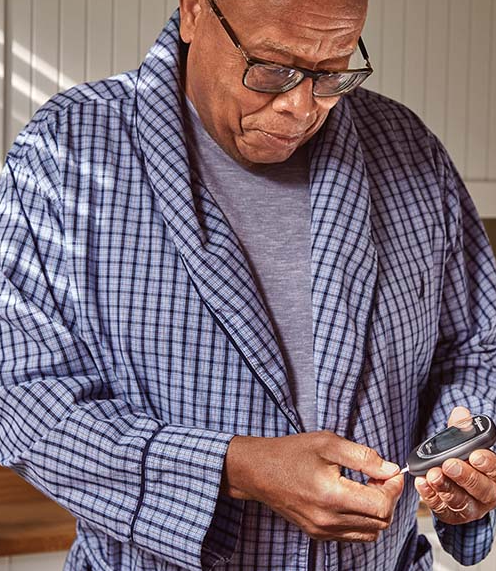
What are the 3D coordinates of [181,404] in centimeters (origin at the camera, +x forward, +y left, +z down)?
(117, 7, 13)

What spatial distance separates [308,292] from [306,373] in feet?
0.31

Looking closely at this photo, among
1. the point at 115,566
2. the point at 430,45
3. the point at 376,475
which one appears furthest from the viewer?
the point at 430,45

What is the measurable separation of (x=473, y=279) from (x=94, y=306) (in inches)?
20.2

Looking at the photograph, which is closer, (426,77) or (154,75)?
(154,75)

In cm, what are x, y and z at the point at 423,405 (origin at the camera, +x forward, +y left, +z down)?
(135, -22, 15)

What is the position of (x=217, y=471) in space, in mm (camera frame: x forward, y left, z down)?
(1045, 30, 181)

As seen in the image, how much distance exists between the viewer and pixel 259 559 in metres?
1.17

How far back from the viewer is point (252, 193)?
1.24m

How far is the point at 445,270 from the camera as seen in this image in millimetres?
1345

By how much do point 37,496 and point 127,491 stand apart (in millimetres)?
926

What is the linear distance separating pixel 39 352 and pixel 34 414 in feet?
0.22

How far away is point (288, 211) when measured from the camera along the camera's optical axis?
4.12ft

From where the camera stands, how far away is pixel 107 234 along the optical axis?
46.5 inches

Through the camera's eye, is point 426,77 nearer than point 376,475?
No

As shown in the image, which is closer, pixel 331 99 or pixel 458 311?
pixel 331 99

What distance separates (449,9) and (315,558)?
1.21 meters

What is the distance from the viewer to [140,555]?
1.18 meters

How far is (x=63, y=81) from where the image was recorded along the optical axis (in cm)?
181

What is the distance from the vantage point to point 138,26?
1.83m

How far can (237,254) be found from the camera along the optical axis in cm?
117

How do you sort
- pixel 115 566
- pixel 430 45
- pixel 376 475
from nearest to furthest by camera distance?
pixel 376 475 < pixel 115 566 < pixel 430 45

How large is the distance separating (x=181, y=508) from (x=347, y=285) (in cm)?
32
